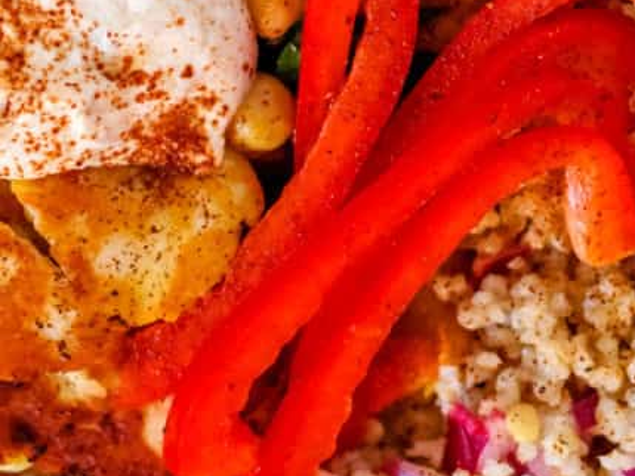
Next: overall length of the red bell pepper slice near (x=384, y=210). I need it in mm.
~83 millimeters
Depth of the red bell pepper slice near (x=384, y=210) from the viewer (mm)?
~295 millimeters
